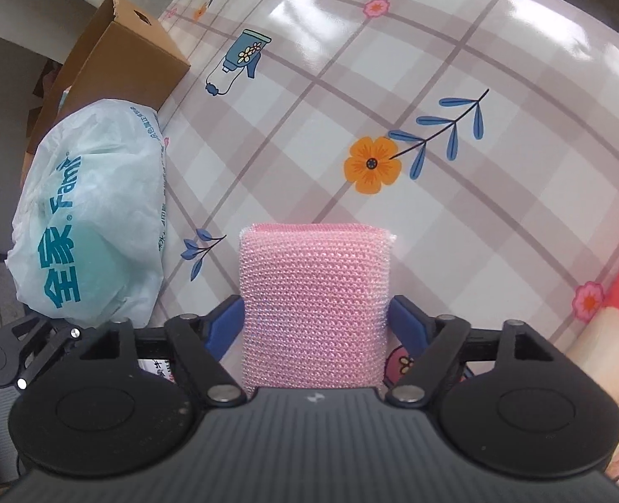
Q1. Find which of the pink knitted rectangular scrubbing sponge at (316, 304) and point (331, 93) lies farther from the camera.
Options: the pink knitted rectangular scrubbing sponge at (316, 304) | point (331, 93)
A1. point (331, 93)

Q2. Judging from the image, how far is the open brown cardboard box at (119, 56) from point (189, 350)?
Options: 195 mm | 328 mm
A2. 328 mm

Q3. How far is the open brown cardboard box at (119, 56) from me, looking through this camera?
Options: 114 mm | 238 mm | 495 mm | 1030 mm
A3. 238 mm

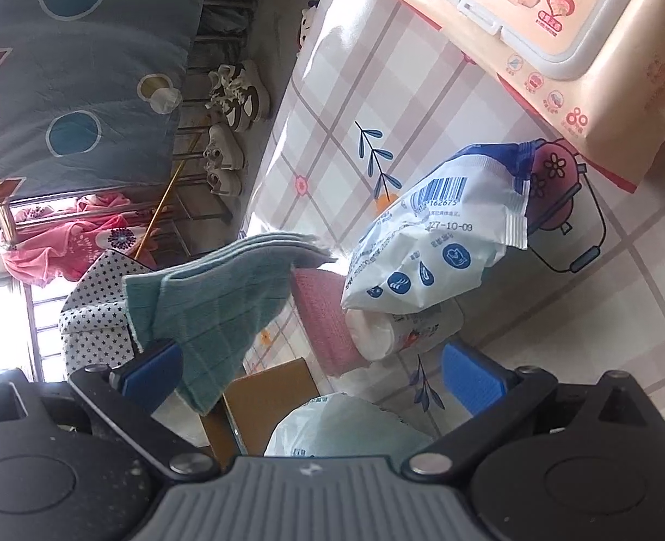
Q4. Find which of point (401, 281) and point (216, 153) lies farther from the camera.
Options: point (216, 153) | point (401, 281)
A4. point (216, 153)

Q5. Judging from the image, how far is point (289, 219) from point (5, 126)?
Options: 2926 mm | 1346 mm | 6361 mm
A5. 1346 mm

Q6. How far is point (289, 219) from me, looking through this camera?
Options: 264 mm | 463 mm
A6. 463 mm

